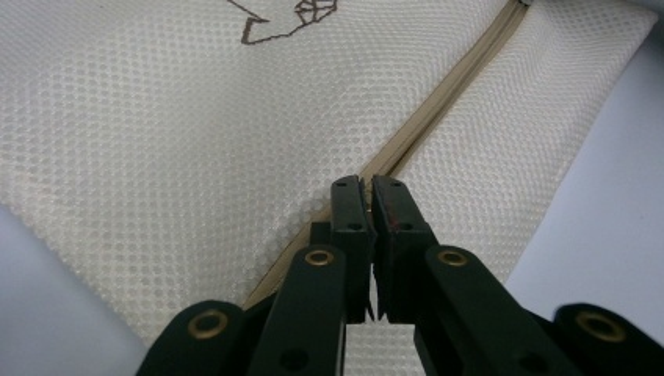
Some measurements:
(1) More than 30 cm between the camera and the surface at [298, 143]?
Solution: no
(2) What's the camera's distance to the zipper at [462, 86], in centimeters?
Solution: 16.8 cm or so.
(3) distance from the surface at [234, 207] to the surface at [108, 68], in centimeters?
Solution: Best guess: 7.8 cm.
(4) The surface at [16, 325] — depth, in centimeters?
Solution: Somewhere near 11.9 cm.
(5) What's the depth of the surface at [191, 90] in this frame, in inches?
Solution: About 5.5 in from the camera.
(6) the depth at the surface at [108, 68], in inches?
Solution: It's 5.2 in away.
